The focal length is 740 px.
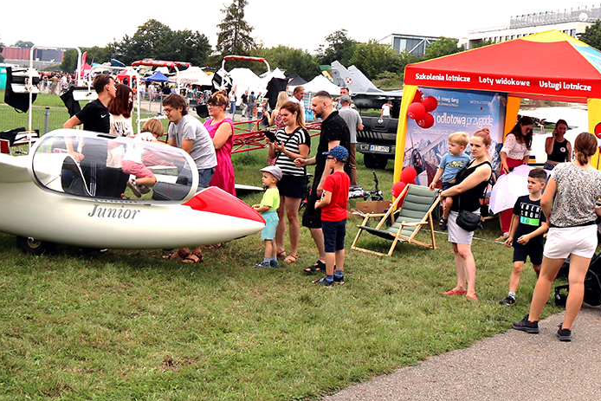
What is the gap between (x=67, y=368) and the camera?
4.75 meters

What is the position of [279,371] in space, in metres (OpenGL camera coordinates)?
(-0.12, -1.07, -4.80)

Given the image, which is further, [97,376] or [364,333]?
[364,333]

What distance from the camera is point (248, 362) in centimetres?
495

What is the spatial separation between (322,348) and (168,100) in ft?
11.2

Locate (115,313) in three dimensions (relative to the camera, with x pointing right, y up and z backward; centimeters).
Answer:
(-139, -84, -588)

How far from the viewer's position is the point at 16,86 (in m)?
13.6

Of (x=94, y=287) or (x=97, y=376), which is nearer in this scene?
(x=97, y=376)

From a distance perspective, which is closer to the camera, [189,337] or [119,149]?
[189,337]

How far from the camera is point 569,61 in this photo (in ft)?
35.8

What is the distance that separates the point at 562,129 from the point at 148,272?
6298 millimetres

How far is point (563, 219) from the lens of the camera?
5.56m

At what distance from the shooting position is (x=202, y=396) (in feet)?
14.3

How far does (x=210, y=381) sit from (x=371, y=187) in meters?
10.9

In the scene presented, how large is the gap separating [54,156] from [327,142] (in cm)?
256

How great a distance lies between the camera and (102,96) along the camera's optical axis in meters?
7.86

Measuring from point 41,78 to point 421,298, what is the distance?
2771cm

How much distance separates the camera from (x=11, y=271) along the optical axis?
22.3 ft

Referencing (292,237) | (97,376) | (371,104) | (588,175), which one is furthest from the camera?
(371,104)

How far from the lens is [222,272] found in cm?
736

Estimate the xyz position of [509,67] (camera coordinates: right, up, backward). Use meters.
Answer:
(3.39, 2.16, -11.58)

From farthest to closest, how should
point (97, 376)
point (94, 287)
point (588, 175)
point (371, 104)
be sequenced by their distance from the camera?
point (371, 104) → point (94, 287) → point (588, 175) → point (97, 376)

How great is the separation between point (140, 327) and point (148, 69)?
43.4 metres
